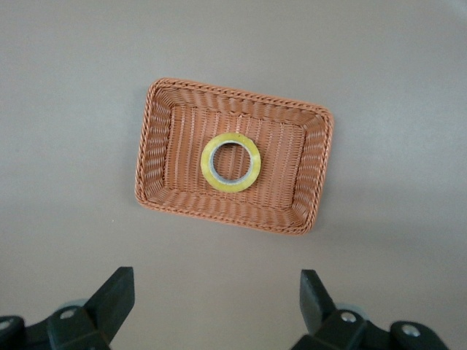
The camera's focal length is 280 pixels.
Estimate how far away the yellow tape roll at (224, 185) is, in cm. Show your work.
Actual size ≈ 11.2 cm
Edges: (230, 133), (230, 192)
Apparent size = 192 - 133 = 59 px
Depth = focal length × actual size / apparent size = 280 × 11.2 / 59 = 53.2 cm
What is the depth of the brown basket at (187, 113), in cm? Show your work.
Actual size ≈ 34.3 cm
Edges: (141, 139), (324, 173)
Apparent size = √((324 - 141)² + (173 - 139)²) = 186 px
Depth = focal length × actual size / apparent size = 280 × 34.3 / 186 = 51.6 cm
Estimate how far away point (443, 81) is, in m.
0.558
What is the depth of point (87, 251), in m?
0.606
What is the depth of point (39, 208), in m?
0.599
